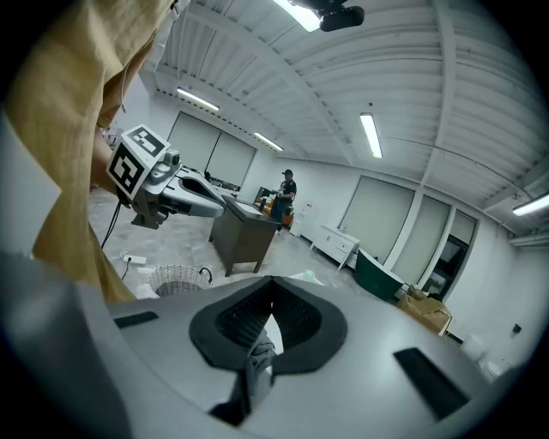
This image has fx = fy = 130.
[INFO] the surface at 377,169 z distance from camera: 2.72 m
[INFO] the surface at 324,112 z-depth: 1.88 m
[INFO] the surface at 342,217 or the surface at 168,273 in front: The surface at 168,273
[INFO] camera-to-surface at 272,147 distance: 5.31 m
